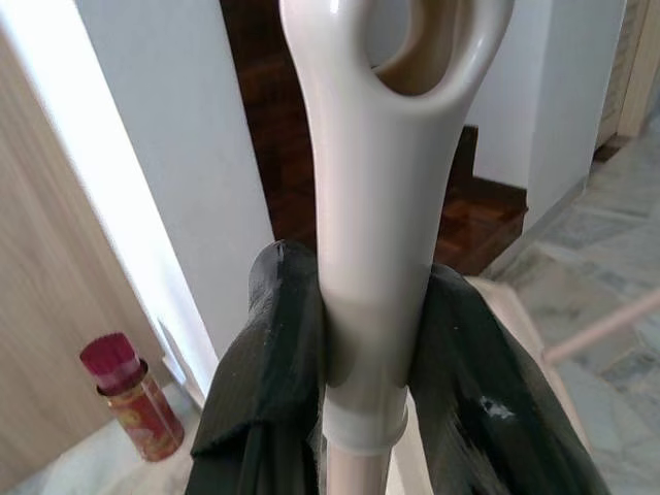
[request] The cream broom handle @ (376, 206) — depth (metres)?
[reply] 0.06 metres
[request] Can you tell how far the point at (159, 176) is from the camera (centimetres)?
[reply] 49 centimetres
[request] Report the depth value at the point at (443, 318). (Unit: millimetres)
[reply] 71 millimetres
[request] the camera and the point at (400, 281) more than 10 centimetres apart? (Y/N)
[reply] N
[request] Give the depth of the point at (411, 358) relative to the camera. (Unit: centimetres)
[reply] 8 centimetres
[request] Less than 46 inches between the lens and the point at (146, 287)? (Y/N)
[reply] Y
